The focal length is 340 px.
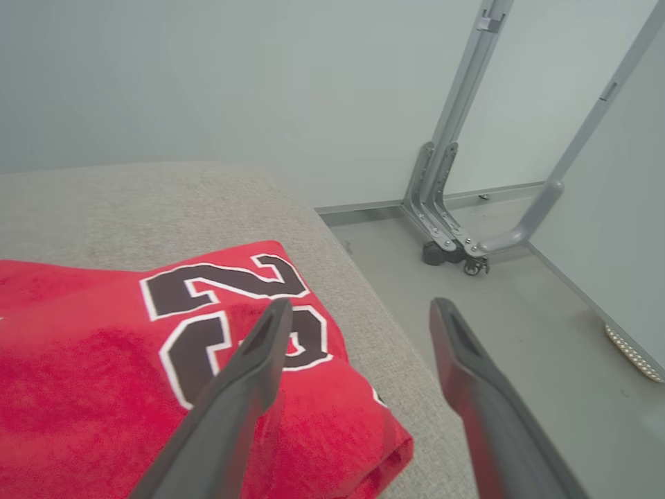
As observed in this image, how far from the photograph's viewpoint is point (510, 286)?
845 millimetres

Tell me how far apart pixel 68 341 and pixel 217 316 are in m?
0.05

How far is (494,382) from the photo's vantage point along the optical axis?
0.231 ft

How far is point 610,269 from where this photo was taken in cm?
64.3

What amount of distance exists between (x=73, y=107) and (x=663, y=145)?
0.93m

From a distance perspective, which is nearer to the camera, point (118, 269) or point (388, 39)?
point (118, 269)

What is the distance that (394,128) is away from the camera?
2.483 ft

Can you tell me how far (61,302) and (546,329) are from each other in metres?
0.88

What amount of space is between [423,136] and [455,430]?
73.0 cm

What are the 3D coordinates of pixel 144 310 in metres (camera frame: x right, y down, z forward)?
(-0.075, 0.025, 0.138)

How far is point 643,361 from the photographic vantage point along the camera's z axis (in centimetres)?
70.3

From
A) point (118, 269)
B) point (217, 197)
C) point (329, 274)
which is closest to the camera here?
point (118, 269)

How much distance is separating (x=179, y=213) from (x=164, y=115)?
385mm

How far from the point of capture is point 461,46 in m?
0.69

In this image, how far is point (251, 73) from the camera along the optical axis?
22.66 inches

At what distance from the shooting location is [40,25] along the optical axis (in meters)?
0.44

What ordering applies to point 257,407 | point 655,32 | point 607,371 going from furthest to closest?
point 607,371 → point 655,32 → point 257,407

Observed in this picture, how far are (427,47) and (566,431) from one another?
0.77 metres

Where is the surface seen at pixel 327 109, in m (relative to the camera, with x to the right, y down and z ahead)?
(-0.008, -0.265, 0.669)

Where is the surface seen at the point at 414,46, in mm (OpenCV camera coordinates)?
(154, -379, 653)

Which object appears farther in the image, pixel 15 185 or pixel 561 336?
pixel 561 336

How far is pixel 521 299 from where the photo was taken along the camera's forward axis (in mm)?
816

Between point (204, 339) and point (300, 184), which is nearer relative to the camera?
point (204, 339)
